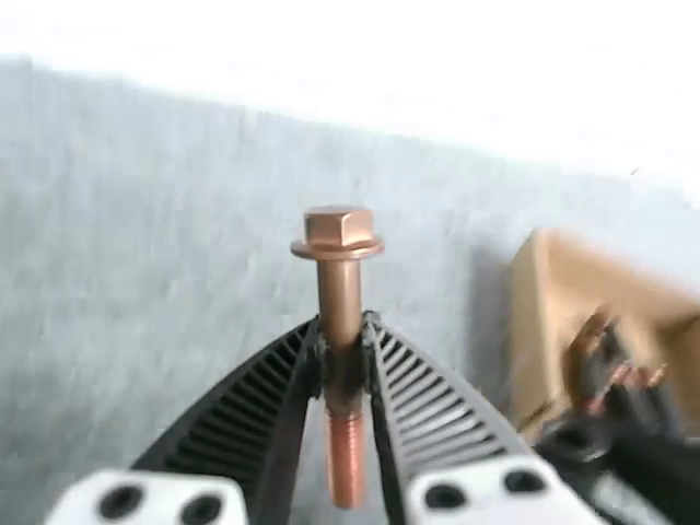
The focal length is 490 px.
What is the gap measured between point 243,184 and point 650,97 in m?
0.492

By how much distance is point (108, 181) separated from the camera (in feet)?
1.016

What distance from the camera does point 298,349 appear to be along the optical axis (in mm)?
122

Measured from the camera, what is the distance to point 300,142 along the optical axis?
418 mm

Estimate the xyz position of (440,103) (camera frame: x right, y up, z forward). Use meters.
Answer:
(0.089, 0.160, 0.491)

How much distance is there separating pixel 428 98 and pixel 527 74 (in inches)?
4.26

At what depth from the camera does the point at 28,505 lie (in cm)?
18.2

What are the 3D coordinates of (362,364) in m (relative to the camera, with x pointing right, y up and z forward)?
(0.003, -0.025, 0.122)

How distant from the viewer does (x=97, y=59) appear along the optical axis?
0.371 metres

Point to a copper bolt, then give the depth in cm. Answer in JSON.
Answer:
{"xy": [339, 279], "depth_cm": 11.3}

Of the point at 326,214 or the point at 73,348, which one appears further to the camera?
the point at 73,348

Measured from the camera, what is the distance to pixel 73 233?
27.4 centimetres

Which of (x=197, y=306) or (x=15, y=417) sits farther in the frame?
(x=197, y=306)

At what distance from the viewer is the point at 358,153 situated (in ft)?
1.448

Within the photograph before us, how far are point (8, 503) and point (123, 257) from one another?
13.2 centimetres

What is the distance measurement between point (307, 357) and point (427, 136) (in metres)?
0.437

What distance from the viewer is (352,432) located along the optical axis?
0.125m
